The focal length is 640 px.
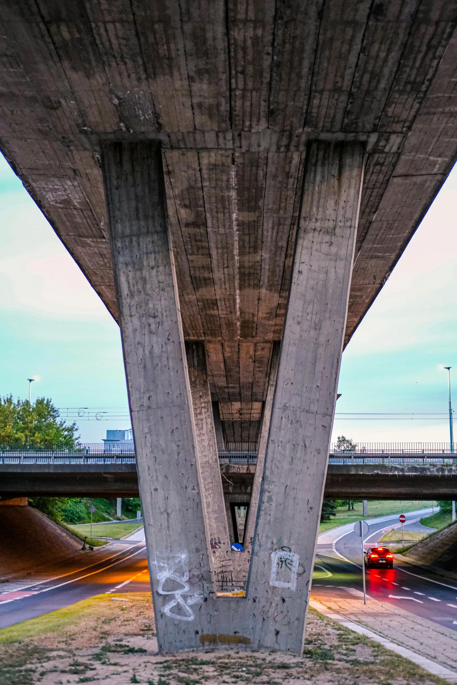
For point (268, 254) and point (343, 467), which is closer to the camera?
point (268, 254)

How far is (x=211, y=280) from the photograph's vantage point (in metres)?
16.3

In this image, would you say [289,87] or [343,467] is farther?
[343,467]

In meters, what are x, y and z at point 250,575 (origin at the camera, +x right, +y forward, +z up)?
(0.31, 9.20, -3.34)

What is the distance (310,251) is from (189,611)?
557cm

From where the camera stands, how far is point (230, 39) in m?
7.53

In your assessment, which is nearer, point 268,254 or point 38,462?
point 268,254

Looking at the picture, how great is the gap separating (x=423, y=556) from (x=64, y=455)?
83.5 feet

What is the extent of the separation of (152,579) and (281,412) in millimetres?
3061

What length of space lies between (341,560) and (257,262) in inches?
1337

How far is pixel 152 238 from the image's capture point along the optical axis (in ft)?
32.6

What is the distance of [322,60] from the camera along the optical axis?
7.90m

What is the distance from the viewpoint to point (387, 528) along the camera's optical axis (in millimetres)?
78812

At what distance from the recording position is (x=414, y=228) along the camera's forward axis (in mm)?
13211

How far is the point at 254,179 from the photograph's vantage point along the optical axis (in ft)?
36.2

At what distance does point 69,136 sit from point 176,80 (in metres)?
2.15

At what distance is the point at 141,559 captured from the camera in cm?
4034

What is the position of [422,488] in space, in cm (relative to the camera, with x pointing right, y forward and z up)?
(995, 3294, -753)

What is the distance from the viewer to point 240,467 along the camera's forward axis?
31.4 m

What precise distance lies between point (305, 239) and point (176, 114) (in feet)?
8.76

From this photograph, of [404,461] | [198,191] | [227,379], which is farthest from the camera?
[404,461]

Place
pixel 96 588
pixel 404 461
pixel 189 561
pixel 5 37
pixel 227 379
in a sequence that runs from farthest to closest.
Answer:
pixel 404 461 > pixel 227 379 > pixel 96 588 > pixel 189 561 > pixel 5 37

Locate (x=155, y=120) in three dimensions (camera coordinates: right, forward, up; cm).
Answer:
(-106, 923, 320)
